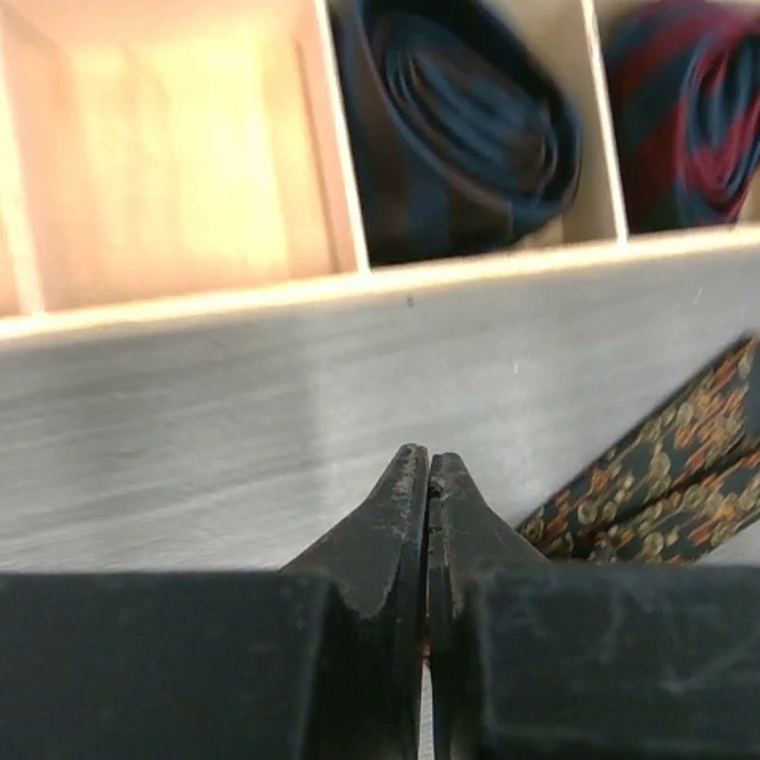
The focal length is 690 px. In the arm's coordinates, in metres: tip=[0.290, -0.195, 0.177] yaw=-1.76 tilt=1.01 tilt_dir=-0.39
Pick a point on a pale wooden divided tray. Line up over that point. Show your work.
Pale wooden divided tray: pixel (60, 165)
Where the gripper would land: (326, 463)
Gap right in the image ≈ -0.105 m
Gap up in the image ≈ 0.112 m
Image right, in the arm's axes = (cos(yaw), sin(yaw)) = (cos(-1.76), sin(-1.76)) = (-0.188, -0.982)
Image up, in the arm's axes = (-sin(yaw), cos(yaw)) = (0.982, -0.188)
Move = gap right * image right + gap up * image up = -0.105 * (-0.188, -0.982) + 0.112 * (0.982, -0.188) = (0.130, 0.082) m
Target = tip + move = (0.290, -0.195) + (0.130, 0.082) = (0.420, -0.113) m
Length of the move = sqrt(0.130^2 + 0.082^2) = 0.154 m
Already lined up (within 0.02 m)? 0.154 >= 0.02, so no
